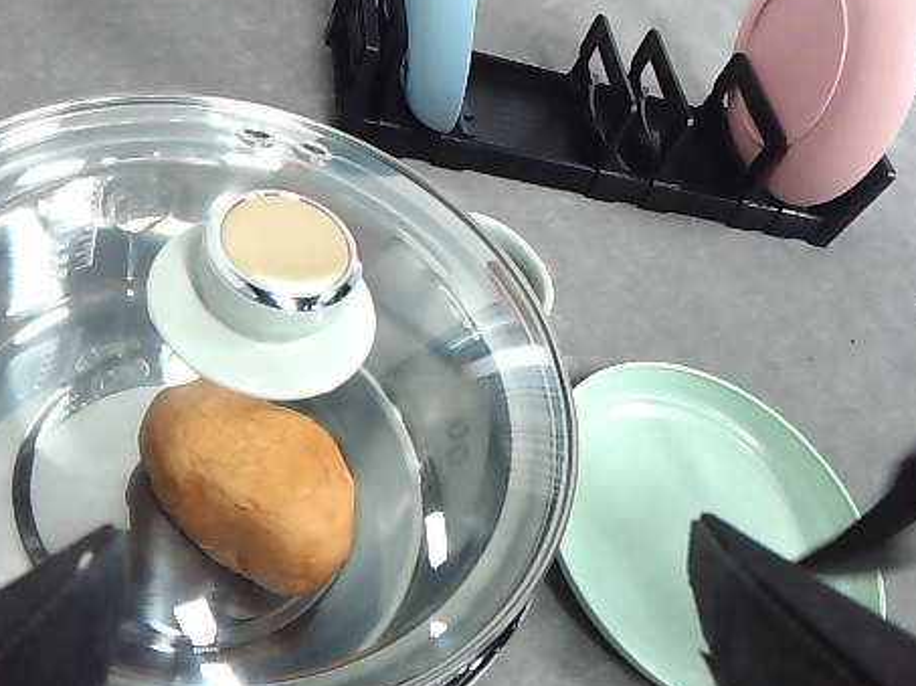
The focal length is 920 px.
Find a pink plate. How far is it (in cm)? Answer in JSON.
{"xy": [821, 51], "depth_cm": 62.5}
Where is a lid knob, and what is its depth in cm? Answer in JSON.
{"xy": [280, 253], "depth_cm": 26.7}
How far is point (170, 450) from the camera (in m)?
0.330
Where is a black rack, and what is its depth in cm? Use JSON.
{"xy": [559, 112], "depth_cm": 71.0}
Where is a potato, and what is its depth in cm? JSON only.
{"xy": [249, 486], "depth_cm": 32.6}
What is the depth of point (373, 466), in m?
0.419
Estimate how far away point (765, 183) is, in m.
0.699
